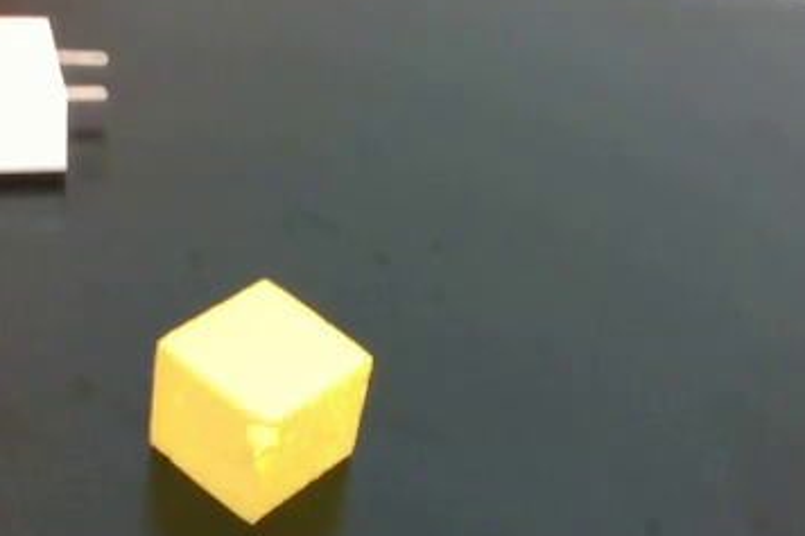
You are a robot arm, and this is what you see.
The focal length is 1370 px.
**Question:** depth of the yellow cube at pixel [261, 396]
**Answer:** That's 12.3 inches.

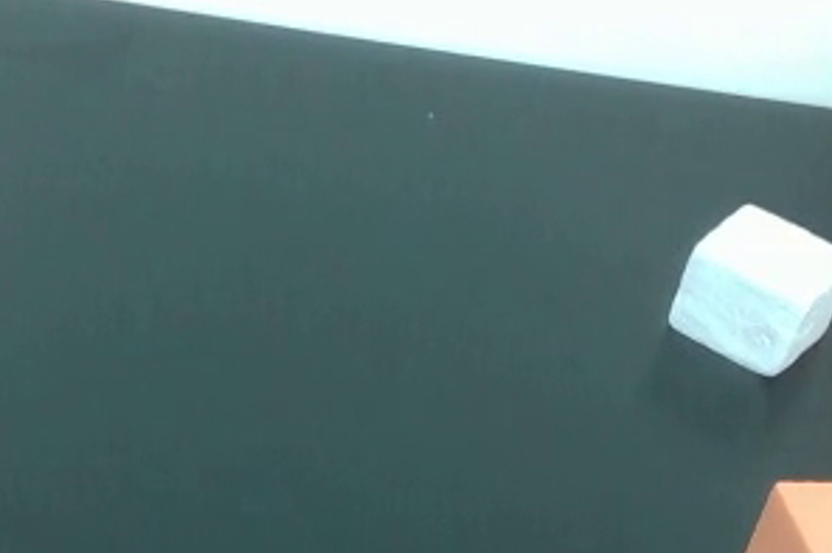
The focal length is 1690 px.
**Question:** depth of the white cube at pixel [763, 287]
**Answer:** That's 18.1 inches.

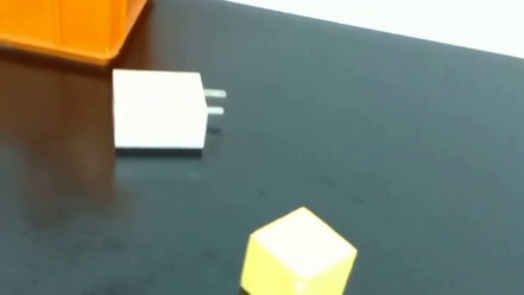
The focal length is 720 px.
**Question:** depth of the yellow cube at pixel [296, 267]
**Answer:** That's 12.7 inches.

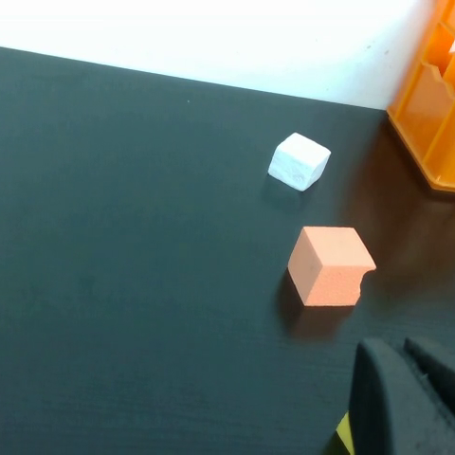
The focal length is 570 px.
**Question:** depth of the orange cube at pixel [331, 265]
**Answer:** That's 13.7 inches.

